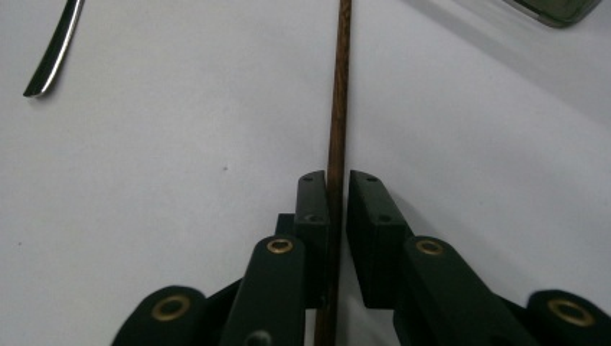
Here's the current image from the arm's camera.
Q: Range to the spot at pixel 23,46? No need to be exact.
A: It's about 14 centimeters away.
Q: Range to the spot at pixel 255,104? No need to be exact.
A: It's about 12 centimeters away.
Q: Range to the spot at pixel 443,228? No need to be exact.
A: It's about 10 centimeters away.
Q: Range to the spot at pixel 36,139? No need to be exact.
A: It's about 12 centimeters away.
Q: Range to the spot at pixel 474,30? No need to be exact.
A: It's about 13 centimeters away.
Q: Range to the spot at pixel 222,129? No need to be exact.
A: It's about 12 centimeters away.
